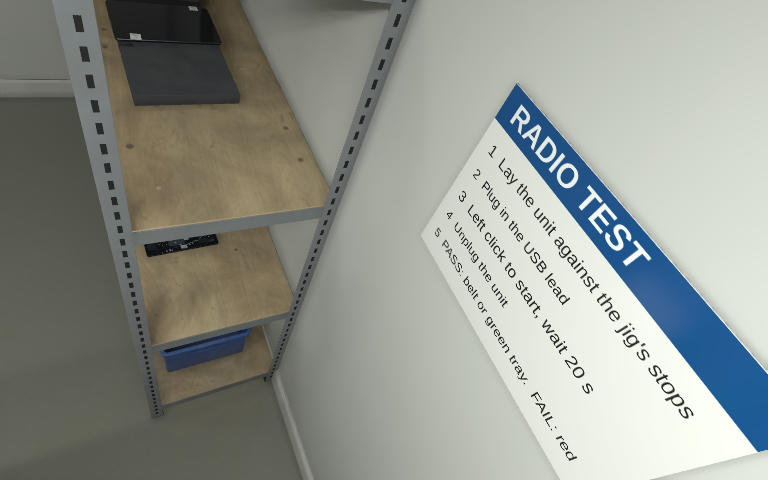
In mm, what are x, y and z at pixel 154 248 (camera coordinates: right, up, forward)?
(-687, -25, 1337)

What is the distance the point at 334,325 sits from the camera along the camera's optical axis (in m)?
1.159

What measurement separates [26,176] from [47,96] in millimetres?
561

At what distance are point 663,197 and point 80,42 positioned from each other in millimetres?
645

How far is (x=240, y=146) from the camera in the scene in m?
1.018

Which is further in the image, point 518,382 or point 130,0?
point 130,0

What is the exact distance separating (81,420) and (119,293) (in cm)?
50.1

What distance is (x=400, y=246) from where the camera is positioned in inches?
32.08

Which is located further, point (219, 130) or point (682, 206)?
point (219, 130)

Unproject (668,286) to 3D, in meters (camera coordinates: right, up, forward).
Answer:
(0.263, -0.043, 0.413)

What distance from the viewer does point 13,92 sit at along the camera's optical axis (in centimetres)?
222.2

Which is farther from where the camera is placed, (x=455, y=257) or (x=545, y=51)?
(x=455, y=257)

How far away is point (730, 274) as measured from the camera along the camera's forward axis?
14.66 inches

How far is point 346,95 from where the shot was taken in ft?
2.946

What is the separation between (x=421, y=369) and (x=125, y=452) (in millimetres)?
1271

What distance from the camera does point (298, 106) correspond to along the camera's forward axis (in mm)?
1125

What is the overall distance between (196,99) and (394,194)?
57.0cm

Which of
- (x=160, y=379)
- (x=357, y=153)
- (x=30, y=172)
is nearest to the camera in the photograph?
(x=357, y=153)

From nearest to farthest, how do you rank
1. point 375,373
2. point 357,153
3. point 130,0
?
point 357,153
point 375,373
point 130,0

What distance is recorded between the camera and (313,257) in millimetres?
1149

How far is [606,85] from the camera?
17.19 inches

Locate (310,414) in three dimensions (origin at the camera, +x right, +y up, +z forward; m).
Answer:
(-0.242, -0.576, 1.473)

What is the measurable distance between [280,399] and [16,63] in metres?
2.036
